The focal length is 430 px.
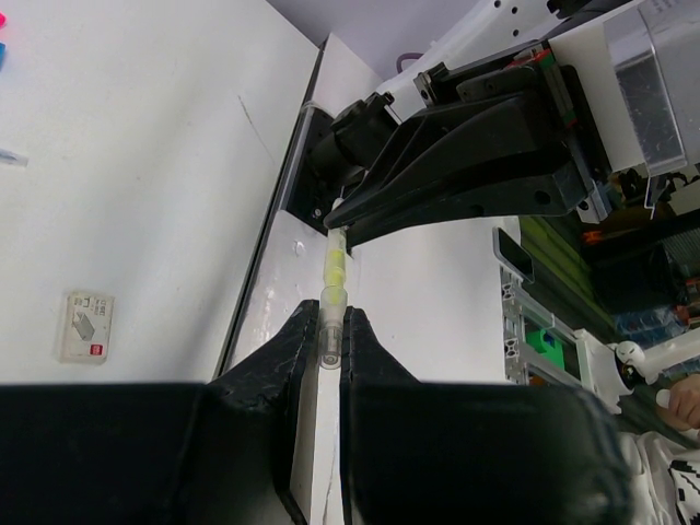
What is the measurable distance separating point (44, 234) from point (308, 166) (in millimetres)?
314

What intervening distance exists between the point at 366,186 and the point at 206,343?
10.08 inches

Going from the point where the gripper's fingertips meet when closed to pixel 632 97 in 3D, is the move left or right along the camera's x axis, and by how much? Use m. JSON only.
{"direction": "right", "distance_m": 0.085}

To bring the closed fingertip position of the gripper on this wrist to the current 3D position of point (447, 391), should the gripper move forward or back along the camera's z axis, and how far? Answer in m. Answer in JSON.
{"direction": "back", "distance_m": 0.115}

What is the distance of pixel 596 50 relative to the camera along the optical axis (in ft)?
0.476

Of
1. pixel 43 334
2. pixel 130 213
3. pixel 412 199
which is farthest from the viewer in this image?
pixel 130 213

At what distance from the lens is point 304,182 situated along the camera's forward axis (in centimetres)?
55.6

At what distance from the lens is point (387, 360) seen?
0.095 m

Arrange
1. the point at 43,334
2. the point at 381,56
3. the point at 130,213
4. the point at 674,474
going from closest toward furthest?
the point at 43,334 < the point at 130,213 < the point at 381,56 < the point at 674,474

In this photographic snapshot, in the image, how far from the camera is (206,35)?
54.3cm

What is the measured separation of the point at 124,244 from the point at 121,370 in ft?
0.370

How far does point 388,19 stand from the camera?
0.692 m

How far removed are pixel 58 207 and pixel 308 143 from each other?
1.036 feet

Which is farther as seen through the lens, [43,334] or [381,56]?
[381,56]

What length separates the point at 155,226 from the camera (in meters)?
0.414

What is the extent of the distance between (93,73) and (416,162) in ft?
1.281

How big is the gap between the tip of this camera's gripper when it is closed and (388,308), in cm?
46.4

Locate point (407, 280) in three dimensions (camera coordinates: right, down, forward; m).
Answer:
(0.088, 0.022, 0.658)

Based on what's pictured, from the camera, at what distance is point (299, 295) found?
19.61 inches

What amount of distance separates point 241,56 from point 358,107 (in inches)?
8.09

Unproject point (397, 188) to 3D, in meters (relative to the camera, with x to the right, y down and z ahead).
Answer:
(0.023, -0.038, 0.208)

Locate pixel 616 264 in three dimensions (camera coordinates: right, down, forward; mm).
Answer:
(2421, -20, 3872)

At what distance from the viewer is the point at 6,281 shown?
0.320 meters

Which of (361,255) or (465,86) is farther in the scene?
(361,255)

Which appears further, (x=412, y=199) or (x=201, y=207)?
(x=201, y=207)

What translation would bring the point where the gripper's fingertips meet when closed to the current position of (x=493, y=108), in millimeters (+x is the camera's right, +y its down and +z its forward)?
(62, -78, 16)

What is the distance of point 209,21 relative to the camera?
0.556 metres
